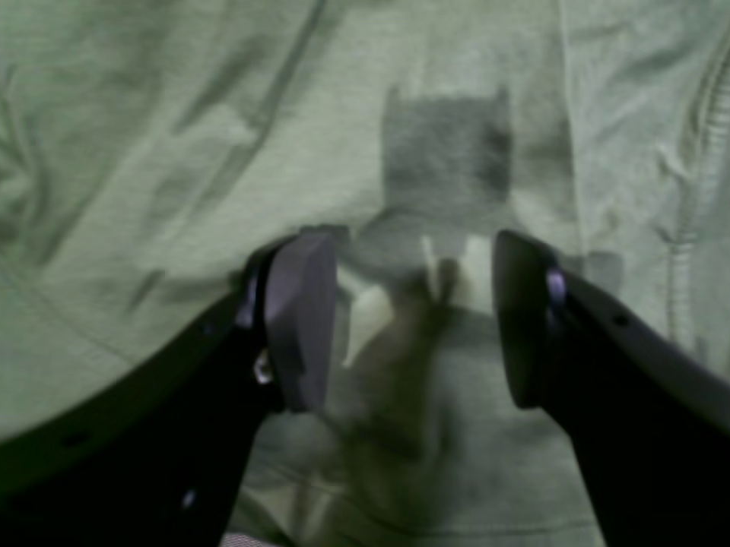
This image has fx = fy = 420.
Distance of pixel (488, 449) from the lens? About 15.7 centimetres
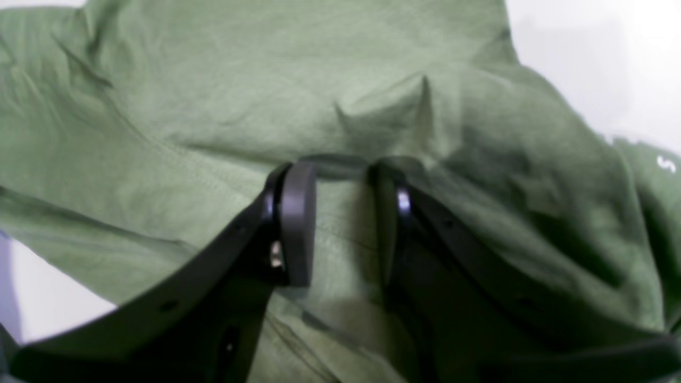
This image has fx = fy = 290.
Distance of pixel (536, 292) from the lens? About 5.7 centimetres
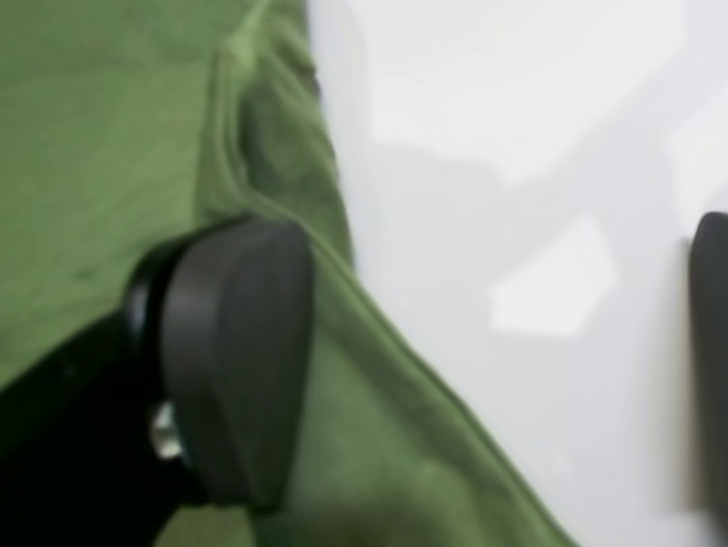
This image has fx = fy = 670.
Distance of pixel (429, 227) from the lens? About 12.7 centimetres
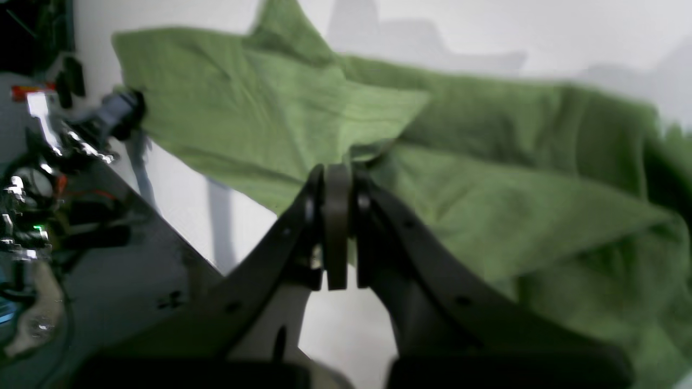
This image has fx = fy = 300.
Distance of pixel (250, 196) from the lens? About 30.8 centimetres
